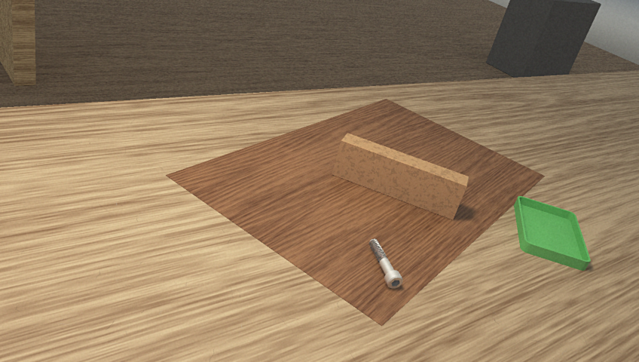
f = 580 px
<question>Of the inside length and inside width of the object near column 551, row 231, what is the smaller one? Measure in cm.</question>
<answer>6</answer>
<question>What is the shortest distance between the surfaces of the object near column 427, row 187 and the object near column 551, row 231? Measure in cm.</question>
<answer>6</answer>
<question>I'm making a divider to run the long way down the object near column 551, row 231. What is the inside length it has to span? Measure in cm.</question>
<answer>9</answer>
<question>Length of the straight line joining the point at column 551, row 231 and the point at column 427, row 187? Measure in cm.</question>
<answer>14</answer>
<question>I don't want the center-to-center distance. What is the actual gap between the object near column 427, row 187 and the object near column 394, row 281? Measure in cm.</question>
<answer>9</answer>
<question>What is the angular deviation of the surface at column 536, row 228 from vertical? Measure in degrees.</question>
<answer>90</answer>
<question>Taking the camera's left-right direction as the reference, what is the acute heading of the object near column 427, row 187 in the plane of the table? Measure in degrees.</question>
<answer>19</answer>
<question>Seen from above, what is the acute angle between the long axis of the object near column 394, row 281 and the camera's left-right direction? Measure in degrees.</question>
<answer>74</answer>
